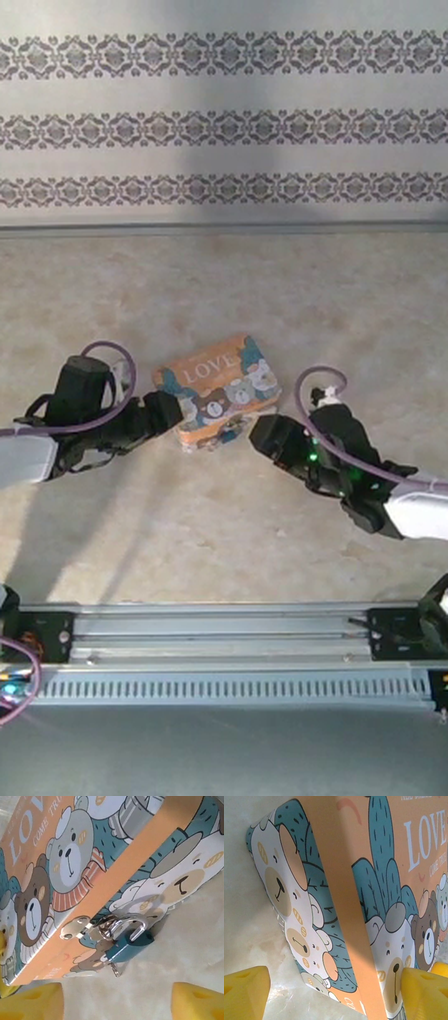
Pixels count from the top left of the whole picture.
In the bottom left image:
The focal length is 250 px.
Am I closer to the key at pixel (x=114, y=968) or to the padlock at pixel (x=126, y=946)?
padlock
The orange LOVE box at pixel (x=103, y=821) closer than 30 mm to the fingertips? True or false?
false
